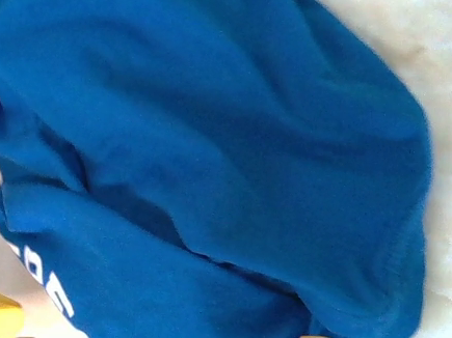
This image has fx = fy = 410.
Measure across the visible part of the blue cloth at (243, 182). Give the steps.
Real size ≈ 24.3 cm
Opposite edges: (2, 182), (429, 182)
Size in pixels = 429 - 2 = 427 px
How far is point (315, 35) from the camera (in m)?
0.206
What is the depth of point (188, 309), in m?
0.182
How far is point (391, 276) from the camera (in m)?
0.171
